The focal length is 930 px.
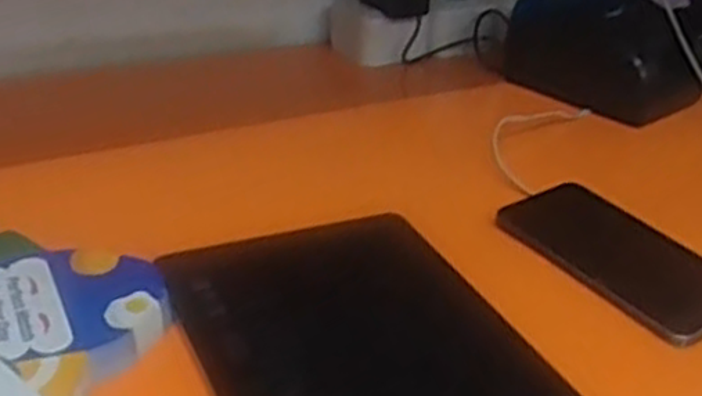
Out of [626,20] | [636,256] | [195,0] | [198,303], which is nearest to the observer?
[198,303]

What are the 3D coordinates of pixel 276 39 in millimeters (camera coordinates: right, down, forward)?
(-73, -155, 908)

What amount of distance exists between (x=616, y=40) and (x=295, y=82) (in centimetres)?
31.3

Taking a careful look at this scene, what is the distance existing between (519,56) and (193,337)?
0.480 meters

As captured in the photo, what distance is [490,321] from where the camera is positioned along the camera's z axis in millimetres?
500

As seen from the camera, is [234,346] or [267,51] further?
[267,51]

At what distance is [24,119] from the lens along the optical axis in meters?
0.851

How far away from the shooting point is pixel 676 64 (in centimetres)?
78.6

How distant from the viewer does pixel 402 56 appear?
0.866m

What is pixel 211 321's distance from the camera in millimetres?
499

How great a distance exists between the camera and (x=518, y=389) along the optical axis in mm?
457

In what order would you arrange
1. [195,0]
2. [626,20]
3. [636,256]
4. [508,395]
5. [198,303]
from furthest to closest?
[195,0]
[626,20]
[636,256]
[198,303]
[508,395]

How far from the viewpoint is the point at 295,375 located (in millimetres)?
467

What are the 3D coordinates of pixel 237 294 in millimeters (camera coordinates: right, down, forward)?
(-63, 54, 524)

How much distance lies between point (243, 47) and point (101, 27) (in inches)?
5.17

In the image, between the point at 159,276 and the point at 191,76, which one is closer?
the point at 159,276

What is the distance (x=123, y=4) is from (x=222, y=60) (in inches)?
4.03

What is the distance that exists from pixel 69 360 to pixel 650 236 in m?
0.353

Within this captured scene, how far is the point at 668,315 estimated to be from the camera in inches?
20.42

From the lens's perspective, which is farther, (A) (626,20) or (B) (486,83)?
(B) (486,83)

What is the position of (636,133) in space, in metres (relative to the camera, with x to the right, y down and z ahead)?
(0.244, -0.055, 0.777)

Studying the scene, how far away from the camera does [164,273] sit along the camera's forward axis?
52.9cm

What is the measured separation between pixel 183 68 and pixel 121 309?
0.441 metres
